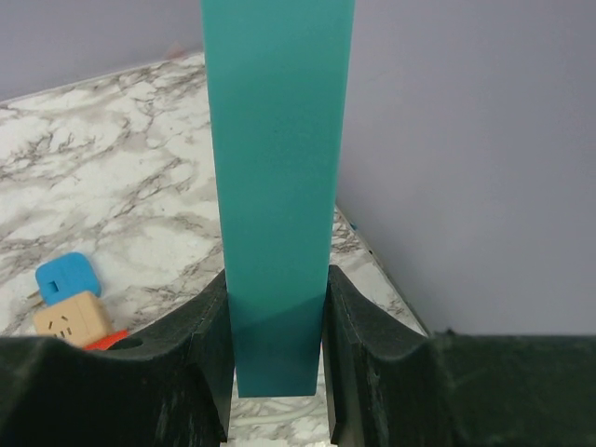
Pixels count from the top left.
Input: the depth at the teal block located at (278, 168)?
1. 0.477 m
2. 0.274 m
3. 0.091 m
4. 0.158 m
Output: 3.
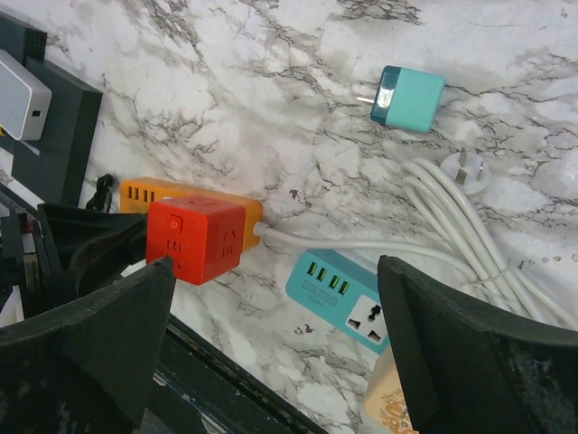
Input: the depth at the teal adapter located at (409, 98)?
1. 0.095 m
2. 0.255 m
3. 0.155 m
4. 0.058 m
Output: 2.
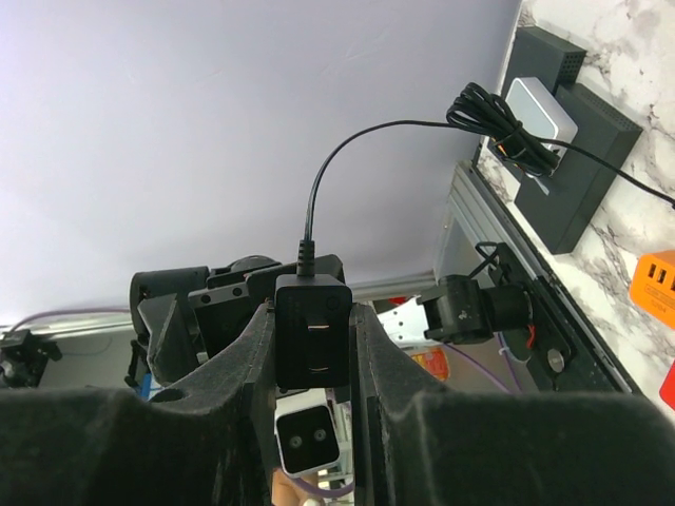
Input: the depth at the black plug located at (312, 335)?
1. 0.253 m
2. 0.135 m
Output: 2.
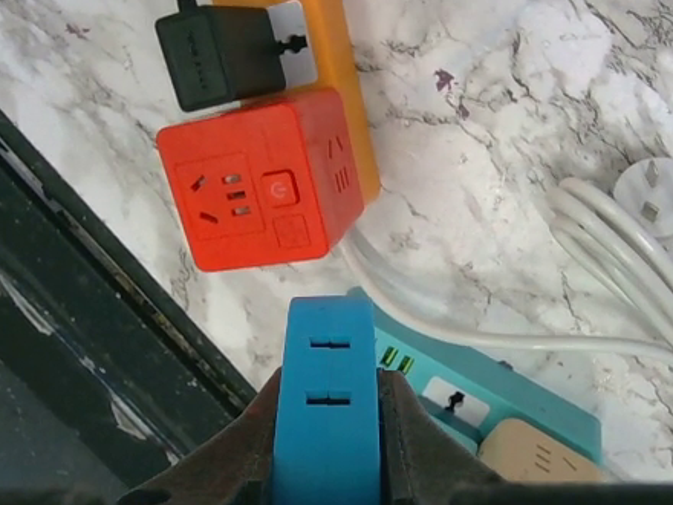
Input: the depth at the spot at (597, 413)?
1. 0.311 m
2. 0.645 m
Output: 1.
